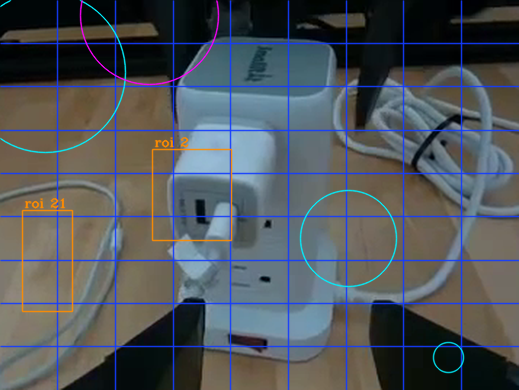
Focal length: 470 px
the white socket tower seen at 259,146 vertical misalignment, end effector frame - 1.2 in up
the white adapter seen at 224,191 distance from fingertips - 2.2 in
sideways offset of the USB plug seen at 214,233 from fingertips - 0.7 in to the left
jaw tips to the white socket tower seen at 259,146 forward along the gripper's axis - 2.6 in
